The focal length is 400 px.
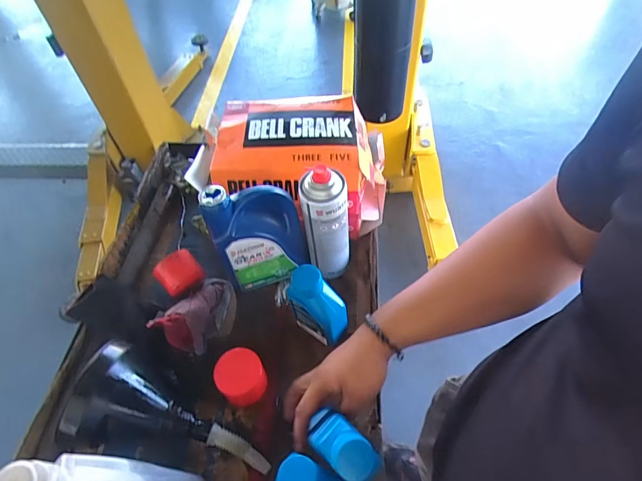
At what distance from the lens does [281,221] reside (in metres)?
0.583

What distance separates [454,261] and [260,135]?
0.377 meters

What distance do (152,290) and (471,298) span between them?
490mm

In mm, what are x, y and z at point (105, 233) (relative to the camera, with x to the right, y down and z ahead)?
(-897, -30, 1652)

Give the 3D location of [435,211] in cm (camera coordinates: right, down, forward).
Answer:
(45.3, -11.4, 157.0)

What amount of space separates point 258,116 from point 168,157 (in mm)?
263

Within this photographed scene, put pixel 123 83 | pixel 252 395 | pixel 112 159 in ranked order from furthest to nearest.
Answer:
pixel 112 159, pixel 123 83, pixel 252 395

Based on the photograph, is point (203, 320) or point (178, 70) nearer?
point (203, 320)

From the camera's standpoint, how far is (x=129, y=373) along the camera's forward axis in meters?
0.492

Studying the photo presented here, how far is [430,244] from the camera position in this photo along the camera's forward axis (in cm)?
152.0

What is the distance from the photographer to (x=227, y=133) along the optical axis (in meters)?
0.675

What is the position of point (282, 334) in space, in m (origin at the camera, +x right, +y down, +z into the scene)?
(-0.060, 0.147, 0.623)

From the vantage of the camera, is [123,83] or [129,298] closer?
[129,298]

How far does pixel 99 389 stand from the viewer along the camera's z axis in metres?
0.472

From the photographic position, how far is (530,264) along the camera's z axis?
0.398m

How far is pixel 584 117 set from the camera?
2052 millimetres

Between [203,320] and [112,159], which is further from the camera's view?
[112,159]

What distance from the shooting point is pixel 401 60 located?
52.37 inches

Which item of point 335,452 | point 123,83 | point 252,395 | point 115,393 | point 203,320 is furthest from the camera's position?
point 123,83

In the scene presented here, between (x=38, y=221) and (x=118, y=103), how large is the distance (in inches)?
32.57

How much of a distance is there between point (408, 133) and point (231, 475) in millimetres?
1457

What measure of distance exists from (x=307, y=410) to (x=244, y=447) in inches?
4.71

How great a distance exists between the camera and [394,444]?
119.6 cm
